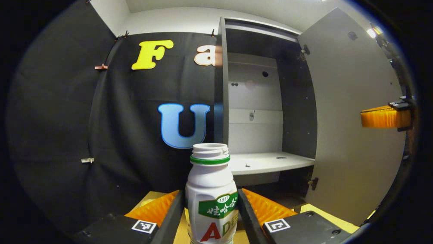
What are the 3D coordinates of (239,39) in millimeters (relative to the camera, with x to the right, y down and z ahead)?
(109, -427, 520)

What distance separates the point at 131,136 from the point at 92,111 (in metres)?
0.338

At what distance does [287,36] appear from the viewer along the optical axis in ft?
1.457

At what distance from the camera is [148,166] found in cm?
73.0

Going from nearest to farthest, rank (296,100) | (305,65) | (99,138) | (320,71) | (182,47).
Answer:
(320,71)
(305,65)
(296,100)
(99,138)
(182,47)

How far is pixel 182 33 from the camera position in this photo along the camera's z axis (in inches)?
35.42

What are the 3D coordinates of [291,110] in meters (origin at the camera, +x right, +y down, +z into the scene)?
(0.371, -0.069, 0.608)

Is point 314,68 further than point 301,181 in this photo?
No

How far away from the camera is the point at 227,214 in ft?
0.333

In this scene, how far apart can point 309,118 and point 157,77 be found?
2.912ft

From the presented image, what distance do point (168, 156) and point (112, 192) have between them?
1.819 feet

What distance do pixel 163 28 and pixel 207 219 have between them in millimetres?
1386

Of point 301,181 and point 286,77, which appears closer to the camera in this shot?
point 301,181

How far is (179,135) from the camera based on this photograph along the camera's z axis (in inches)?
31.12

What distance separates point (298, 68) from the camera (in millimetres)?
508

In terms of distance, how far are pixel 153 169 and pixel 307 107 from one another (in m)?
0.899

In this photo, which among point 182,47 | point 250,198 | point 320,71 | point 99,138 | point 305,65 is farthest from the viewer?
point 182,47

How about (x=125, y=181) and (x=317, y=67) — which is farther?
(x=125, y=181)

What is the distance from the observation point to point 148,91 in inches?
30.46

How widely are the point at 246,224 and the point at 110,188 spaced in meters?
1.022

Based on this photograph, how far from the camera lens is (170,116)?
79.2 cm

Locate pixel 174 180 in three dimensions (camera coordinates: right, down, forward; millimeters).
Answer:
(-257, 407, 750)

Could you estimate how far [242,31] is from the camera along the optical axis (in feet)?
1.458
